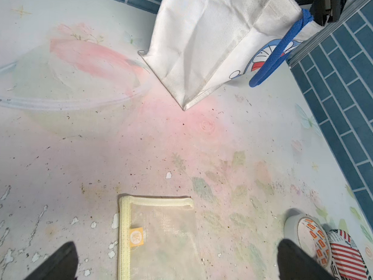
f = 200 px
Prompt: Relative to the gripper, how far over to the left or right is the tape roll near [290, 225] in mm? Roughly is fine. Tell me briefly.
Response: Looks like 216 millimetres right.

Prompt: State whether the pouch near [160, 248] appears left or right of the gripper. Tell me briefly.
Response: I'd say left.

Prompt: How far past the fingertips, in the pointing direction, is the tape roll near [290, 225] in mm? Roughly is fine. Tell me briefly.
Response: It's 207 millimetres.

